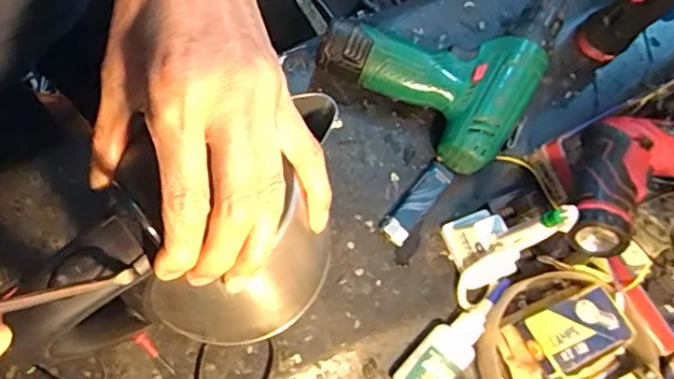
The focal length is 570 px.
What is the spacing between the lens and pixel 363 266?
0.492 meters

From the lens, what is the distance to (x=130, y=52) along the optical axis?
256mm

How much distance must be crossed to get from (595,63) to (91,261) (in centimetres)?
50.1

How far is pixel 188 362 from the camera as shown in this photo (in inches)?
17.92

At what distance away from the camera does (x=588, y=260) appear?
0.489 m

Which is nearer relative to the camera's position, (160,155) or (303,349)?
(160,155)

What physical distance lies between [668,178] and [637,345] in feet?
0.458

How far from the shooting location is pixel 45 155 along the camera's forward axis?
48.4cm

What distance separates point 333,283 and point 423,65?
0.663 feet

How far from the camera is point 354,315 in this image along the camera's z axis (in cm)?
48.2

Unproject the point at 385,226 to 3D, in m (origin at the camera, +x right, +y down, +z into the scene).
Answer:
(0.040, 0.032, 0.497)

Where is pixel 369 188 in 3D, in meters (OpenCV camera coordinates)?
(0.027, -0.001, 0.507)

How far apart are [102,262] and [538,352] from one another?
1.123 ft

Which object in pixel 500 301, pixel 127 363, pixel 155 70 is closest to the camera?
pixel 155 70

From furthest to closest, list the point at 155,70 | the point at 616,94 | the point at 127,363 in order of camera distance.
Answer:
the point at 616,94
the point at 127,363
the point at 155,70

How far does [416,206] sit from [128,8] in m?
0.311

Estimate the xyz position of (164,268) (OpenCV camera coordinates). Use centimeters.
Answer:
(-7.9, 3.6, 25.1)

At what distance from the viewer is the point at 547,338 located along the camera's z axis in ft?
1.483

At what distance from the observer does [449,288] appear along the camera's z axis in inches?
19.63

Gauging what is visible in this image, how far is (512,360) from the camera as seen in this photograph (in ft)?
1.527

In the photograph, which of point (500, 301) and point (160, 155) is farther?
point (500, 301)

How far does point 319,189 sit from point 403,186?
0.223m

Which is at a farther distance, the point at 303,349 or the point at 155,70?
the point at 303,349
